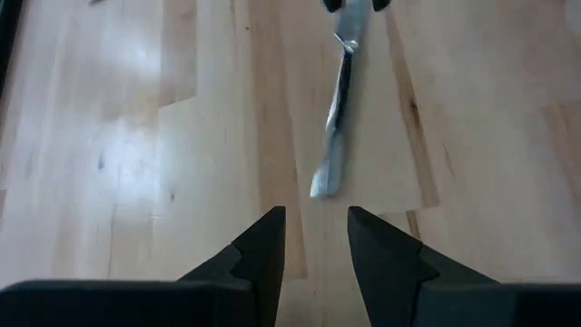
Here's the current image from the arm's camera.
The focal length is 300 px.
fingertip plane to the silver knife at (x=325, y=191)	3.3 in
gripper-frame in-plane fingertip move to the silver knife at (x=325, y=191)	right: 0.5 in, down: 1.1 in
